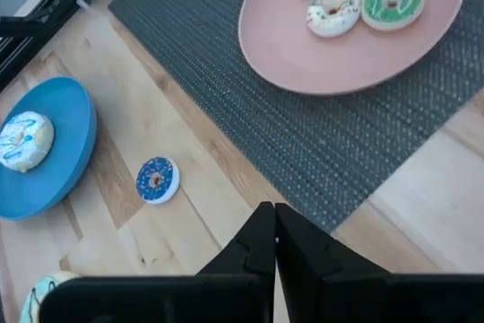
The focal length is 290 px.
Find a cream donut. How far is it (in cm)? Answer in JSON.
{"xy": [24, 142], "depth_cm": 38.2}
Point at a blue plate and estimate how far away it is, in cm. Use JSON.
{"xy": [22, 194], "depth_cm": 38.8}
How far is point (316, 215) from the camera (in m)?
0.242
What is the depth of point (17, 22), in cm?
47.2
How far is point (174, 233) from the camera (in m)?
0.290
